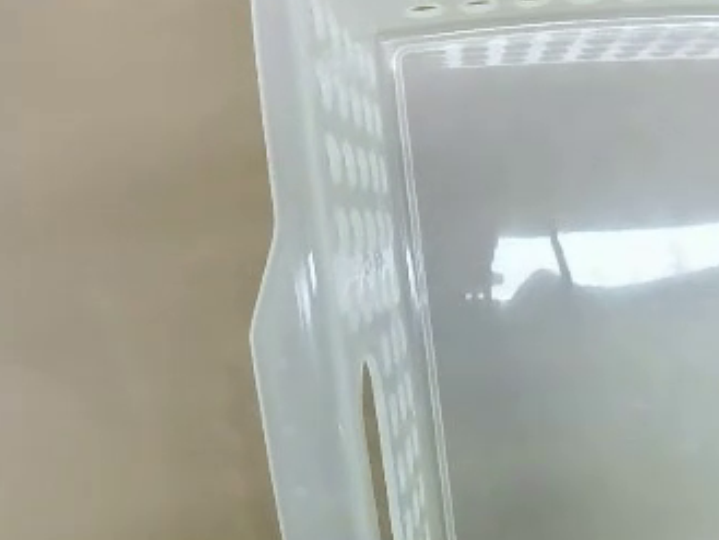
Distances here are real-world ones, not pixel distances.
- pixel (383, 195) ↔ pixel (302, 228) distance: 6 centimetres
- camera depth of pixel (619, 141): 18 centimetres
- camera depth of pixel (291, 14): 11 centimetres
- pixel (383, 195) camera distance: 17 centimetres
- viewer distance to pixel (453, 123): 18 centimetres
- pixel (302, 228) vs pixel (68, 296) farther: Pixel (68, 296)
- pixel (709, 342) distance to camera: 18 centimetres
